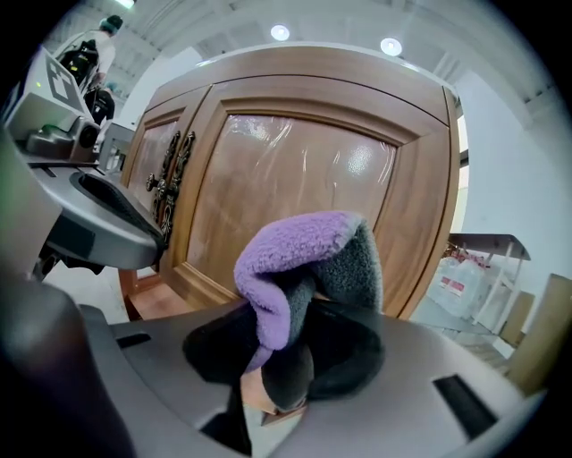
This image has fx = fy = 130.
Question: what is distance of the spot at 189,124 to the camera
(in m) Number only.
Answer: 0.119

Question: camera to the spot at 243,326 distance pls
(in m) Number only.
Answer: 0.065

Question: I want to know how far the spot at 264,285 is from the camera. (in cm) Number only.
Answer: 6.8

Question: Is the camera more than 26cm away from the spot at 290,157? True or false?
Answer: False.

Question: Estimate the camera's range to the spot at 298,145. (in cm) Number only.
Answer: 10.0

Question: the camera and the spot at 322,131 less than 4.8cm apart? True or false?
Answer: False.

